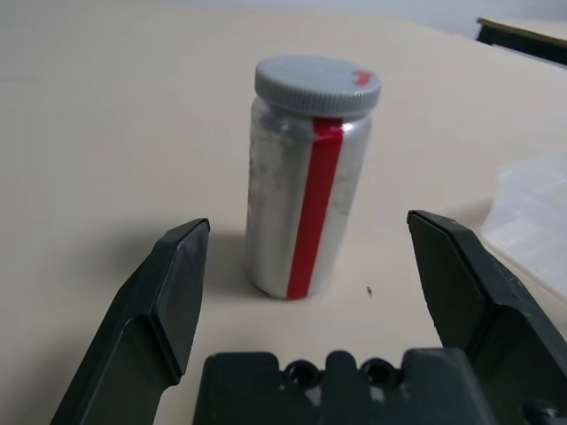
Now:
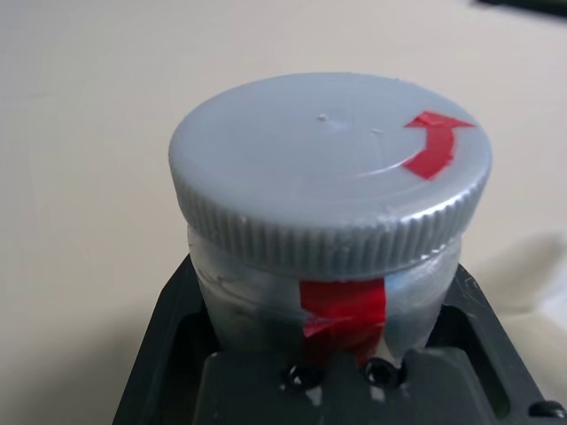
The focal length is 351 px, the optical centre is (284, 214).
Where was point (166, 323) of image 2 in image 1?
on the gripper
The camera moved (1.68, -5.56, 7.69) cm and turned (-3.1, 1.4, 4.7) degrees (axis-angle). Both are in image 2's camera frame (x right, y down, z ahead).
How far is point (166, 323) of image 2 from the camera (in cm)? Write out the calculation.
Match in image 1: it moves with the camera, so can't triangulate
Depth by eye ≈ 7.9 cm
